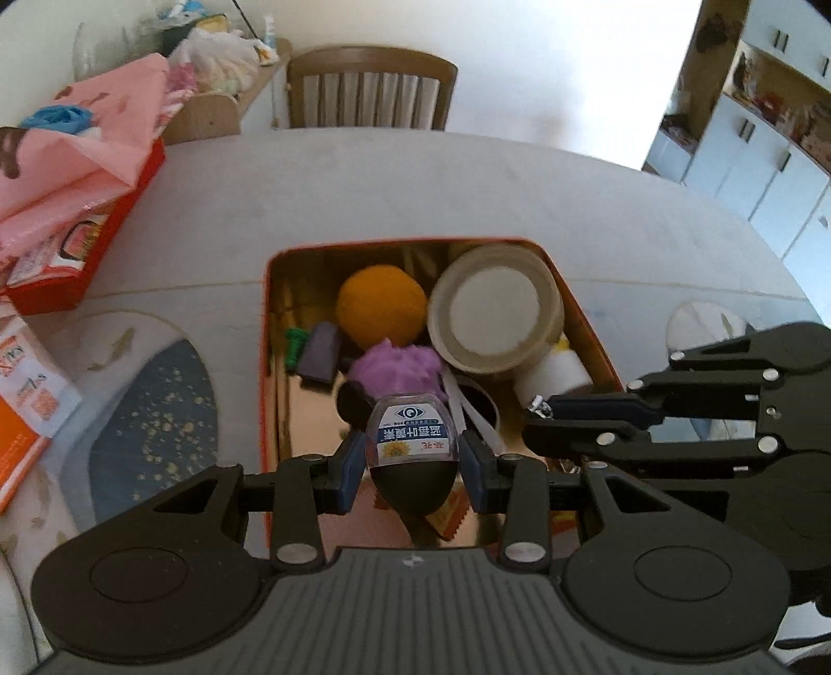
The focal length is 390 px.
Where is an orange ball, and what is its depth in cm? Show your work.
Pixel: (382, 303)
Opposite edges: (336, 309), (427, 303)
Size in pixels = √((427 − 336)² + (309 − 303)²) = 91 px
Actual size ≈ 5.2 cm
Depth = focal length × actual size ÷ size in pixels = 390 × 5.2 ÷ 91 = 22.3 cm
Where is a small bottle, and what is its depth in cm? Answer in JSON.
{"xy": [269, 38], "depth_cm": 65.6}
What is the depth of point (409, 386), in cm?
18.6
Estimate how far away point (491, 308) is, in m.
0.21
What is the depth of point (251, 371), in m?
0.24
